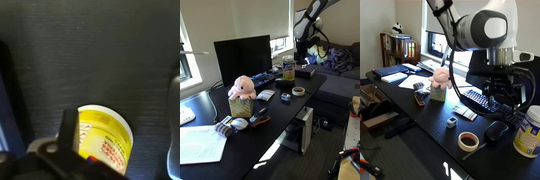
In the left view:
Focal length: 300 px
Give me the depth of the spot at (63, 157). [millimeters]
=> 110 millimeters
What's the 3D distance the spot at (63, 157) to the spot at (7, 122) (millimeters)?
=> 362 millimeters
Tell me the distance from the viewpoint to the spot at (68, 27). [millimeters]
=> 388 millimeters
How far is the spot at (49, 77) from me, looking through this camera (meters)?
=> 0.429 meters
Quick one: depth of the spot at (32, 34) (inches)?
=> 16.0 inches
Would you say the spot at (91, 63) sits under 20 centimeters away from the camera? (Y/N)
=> N
